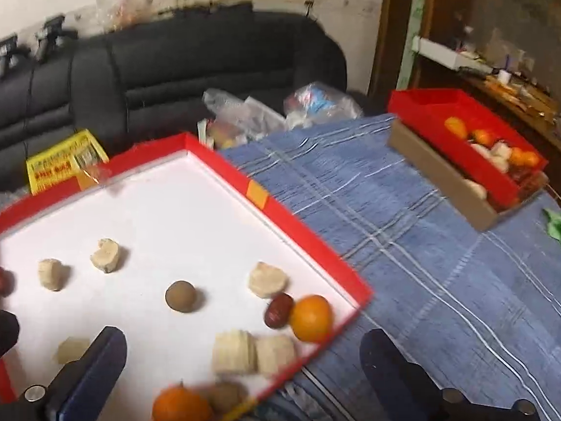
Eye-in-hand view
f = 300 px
Which way must the round brown fruit at (181, 296) move to reach the dark red date, left or right?
right
What horizontal direction, left or right, takes the orange at (182, 411) to the dark red date in this picture?
right
Is the 9.6 millimeters finger gap wide enough to fit the round brown fruit at (181, 296)? Write 1 for yes and 0 for no.
0
Should the orange at (182, 411) go down or up in the frame in order to reach the round brown fruit at (181, 296)?
up
Is the dark red date located up or down from the orange at (182, 411), as seen in the picture?
up
